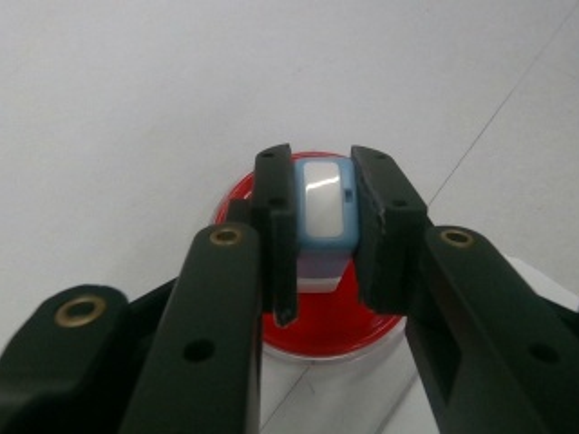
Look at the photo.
From the camera's point of view, is the point at x=576, y=64 more than 40 centimeters away? No
Please tell me whether the point at x=482, y=259 or the point at x=447, y=198 is farther from the camera. The point at x=447, y=198
The point at x=447, y=198 and the point at x=15, y=257: distance? No need to be exact. Approx. 17 centimeters
